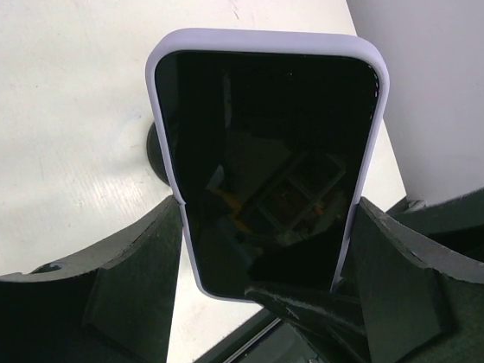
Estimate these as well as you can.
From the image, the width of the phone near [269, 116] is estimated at 3.0 in.
